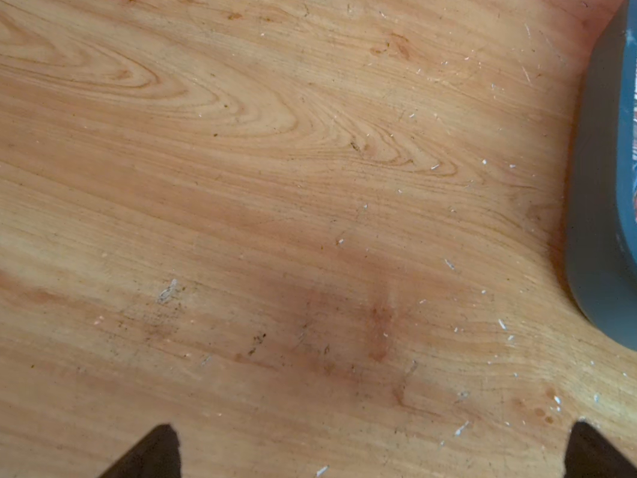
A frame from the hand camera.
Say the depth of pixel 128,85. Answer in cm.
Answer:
24.6 cm
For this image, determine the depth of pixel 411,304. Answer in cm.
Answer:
20.5 cm
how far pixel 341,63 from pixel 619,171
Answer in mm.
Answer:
172 mm
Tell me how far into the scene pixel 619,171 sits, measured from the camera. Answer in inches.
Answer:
6.1 in
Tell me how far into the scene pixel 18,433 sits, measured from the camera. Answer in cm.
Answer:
18.4 cm
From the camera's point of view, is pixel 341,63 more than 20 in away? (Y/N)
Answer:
N
